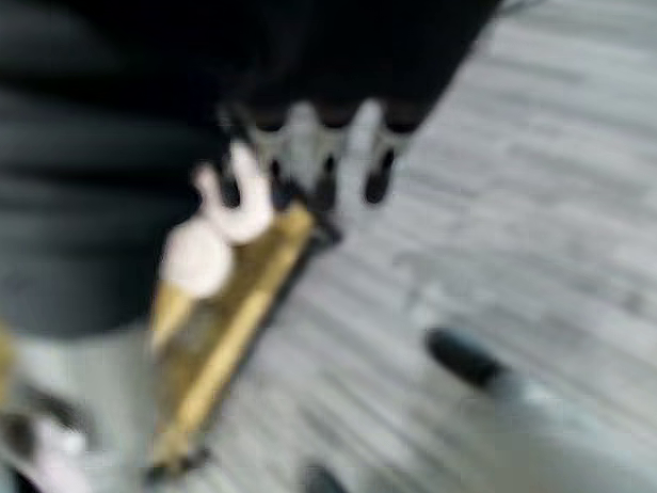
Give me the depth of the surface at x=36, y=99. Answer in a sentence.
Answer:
From the lens, the surface at x=36, y=99 is about 7.1 centimetres away.
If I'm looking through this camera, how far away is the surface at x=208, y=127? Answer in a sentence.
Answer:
The range from the camera to the surface at x=208, y=127 is 7.0 centimetres.
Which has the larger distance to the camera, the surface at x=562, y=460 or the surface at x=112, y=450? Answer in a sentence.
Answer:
Of the surface at x=562, y=460 and the surface at x=112, y=450, the one farther from the camera is the surface at x=112, y=450.
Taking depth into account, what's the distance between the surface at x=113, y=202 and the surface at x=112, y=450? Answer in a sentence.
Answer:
In the real scene, the surface at x=113, y=202 and the surface at x=112, y=450 are separated by 24.1 centimetres, point to point.
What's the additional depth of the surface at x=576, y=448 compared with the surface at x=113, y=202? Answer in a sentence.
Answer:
The camera's distance to the surface at x=576, y=448 is greater than its distance to the surface at x=113, y=202 by 7.9 centimetres.
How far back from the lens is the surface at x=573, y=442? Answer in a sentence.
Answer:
In this image, the depth of the surface at x=573, y=442 is roughly 17.5 centimetres.
